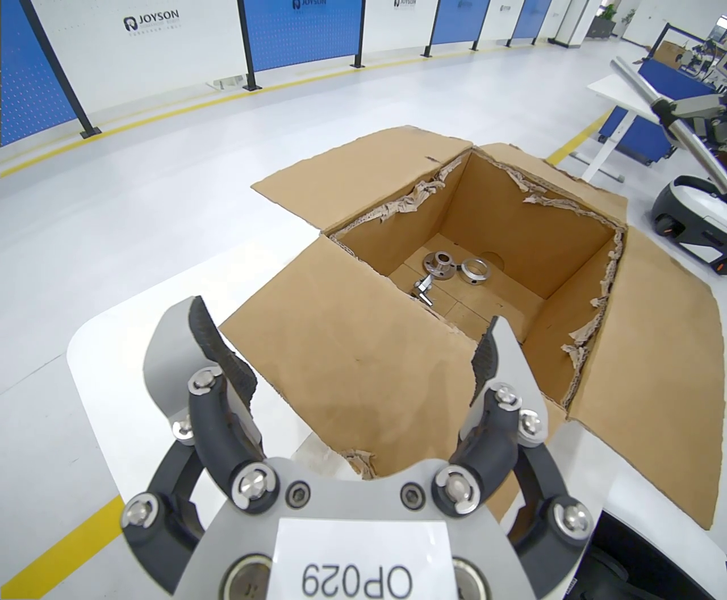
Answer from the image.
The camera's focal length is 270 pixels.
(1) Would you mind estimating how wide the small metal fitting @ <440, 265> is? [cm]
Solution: 4.9 centimeters
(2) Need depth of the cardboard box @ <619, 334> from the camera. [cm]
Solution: 20.8 centimeters
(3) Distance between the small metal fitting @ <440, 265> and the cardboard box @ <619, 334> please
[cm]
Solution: 26.2 centimeters
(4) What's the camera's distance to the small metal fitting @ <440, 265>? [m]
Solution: 0.444 meters
